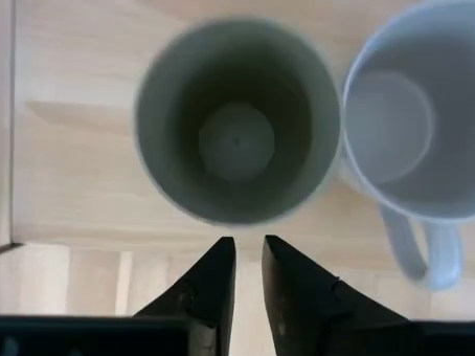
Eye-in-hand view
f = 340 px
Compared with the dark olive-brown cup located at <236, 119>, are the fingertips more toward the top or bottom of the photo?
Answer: The fingertips are nearer the bottom of the photo than the dark olive-brown cup located at <236, 119>.
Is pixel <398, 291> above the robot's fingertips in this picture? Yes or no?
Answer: No.
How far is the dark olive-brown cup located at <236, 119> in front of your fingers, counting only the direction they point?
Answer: The dark olive-brown cup located at <236, 119> is 14.6 centimeters ahead.
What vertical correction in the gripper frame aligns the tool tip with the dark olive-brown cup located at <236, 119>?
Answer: The up/down move of the end effector in its own frame that lines it up with the dark olive-brown cup located at <236, 119> is 2.2 centimeters up.
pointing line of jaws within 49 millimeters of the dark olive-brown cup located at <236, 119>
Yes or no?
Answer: yes
